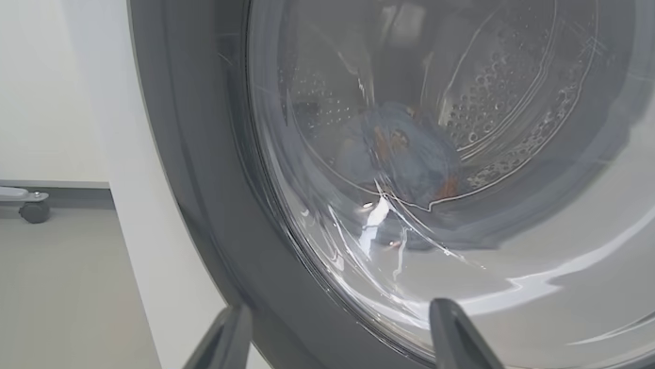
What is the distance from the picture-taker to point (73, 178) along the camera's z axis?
1050 millimetres

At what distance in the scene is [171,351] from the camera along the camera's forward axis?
19.12 inches

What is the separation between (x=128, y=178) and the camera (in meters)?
0.40

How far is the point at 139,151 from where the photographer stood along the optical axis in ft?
1.27

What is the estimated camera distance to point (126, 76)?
351mm

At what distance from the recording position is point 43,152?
1.03 m
